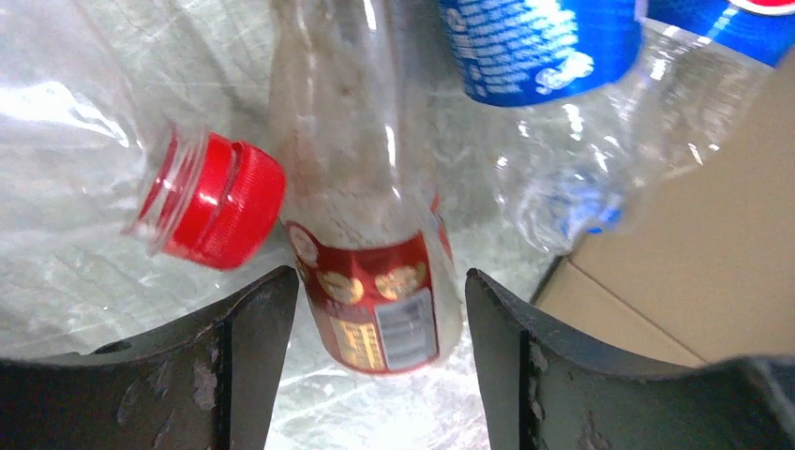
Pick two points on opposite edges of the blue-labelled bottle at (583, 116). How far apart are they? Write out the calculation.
Physical size ≈ 5.1 cm
Endpoints: (489, 127), (655, 108)
Size in the image = √((655 − 489)² + (127 − 108)²) = 167 px
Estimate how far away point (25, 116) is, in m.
0.100
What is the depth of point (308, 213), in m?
0.110
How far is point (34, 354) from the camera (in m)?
0.132
